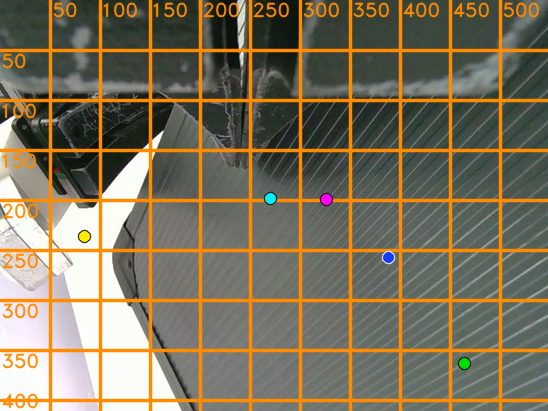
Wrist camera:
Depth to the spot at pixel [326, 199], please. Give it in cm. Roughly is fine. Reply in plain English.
The spot at pixel [326, 199] is at a depth of 16 cm.
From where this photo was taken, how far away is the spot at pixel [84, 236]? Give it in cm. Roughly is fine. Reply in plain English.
The distance between the lens and the spot at pixel [84, 236] is 53 cm.
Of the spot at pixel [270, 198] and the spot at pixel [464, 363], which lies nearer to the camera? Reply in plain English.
The nearer to the camera, of the spot at pixel [270, 198] and the spot at pixel [464, 363], is the spot at pixel [464, 363].
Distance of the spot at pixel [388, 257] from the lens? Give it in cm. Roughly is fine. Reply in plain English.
The spot at pixel [388, 257] is at a depth of 15 cm.
